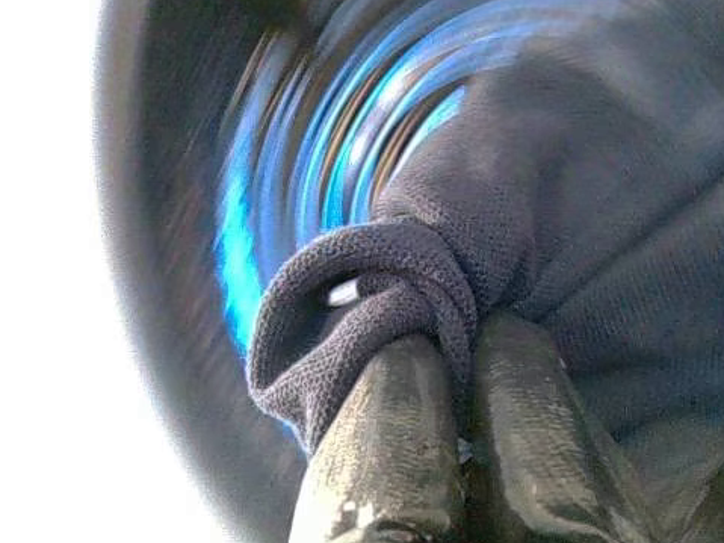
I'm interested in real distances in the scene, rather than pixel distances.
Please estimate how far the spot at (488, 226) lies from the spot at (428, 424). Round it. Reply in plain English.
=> The distance is about 0.04 m.
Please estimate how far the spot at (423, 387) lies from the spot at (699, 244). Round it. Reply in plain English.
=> The distance is about 0.06 m.
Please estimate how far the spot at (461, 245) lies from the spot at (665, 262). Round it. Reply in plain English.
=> The distance is about 0.04 m.
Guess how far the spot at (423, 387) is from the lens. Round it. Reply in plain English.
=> 0.07 m from the camera.
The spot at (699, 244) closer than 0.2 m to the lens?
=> Yes
